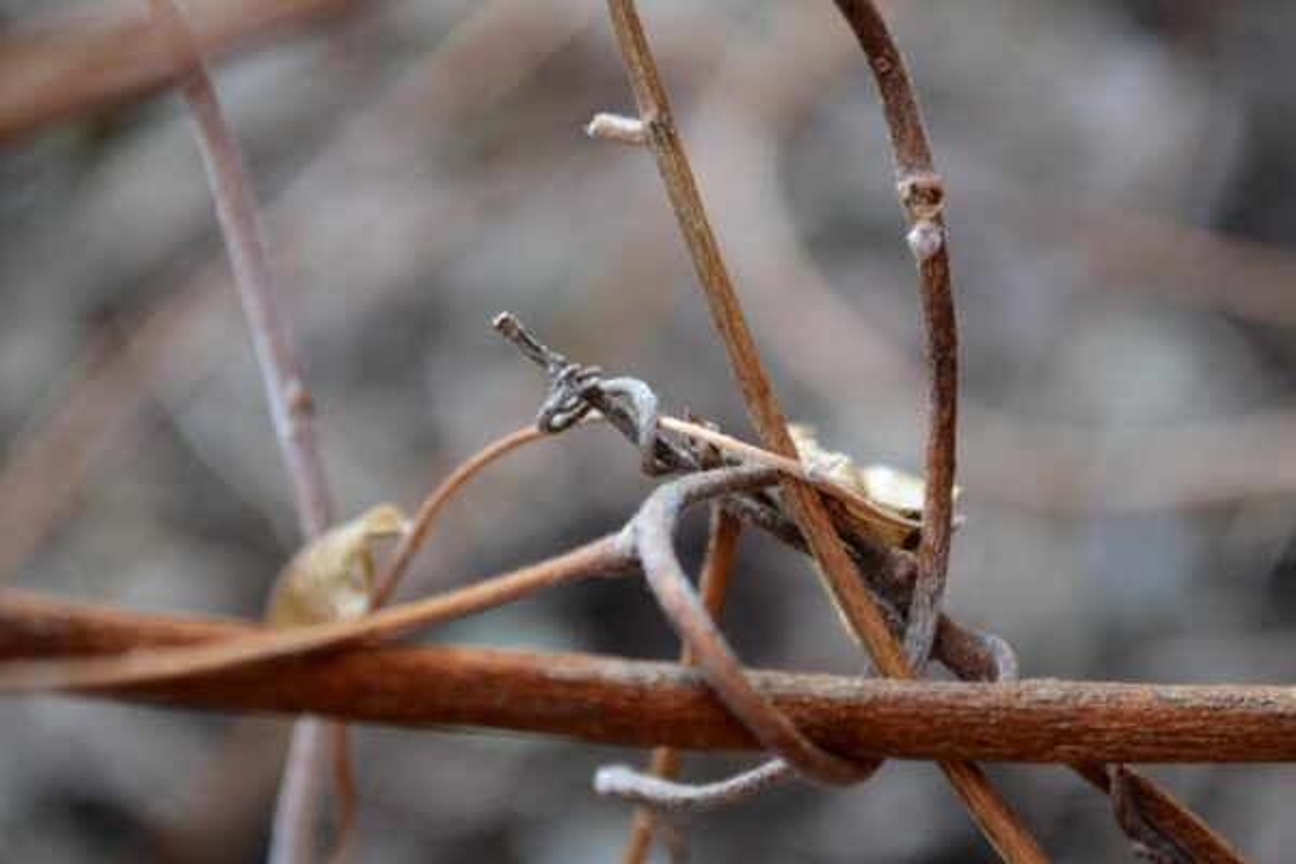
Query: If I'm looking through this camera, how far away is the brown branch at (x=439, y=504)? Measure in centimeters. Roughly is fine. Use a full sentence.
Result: Seen from the camera, the brown branch at (x=439, y=504) lies at a depth of 23 centimeters.
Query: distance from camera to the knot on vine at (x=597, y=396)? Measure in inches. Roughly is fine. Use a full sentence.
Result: Relative to the camera, the knot on vine at (x=597, y=396) sits at a depth of 9 inches.
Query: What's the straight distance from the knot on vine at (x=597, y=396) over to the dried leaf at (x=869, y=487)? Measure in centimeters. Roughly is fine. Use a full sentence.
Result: The real-world distance between the knot on vine at (x=597, y=396) and the dried leaf at (x=869, y=487) is approximately 3 centimeters.
